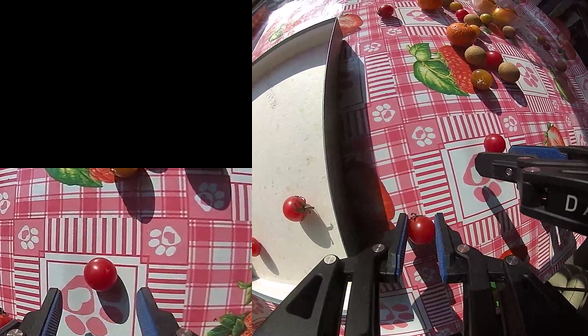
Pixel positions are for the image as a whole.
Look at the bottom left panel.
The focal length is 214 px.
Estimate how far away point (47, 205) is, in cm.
15.0
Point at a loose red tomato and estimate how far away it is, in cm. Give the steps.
Position in the image: (99, 274)
Edges: (88, 262), (112, 285)
Size in pixels = sqrt((112 - 88)^2 + (285 - 262)^2) = 33 px
Physical size: about 2.0 cm
Depth = focal length * physical size / size in pixels = 214 * 2.0 / 33 = 13.0 cm
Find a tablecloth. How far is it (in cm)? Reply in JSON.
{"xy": [172, 211], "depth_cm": 12.5}
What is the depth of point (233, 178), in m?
0.112
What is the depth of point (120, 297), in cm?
13.5
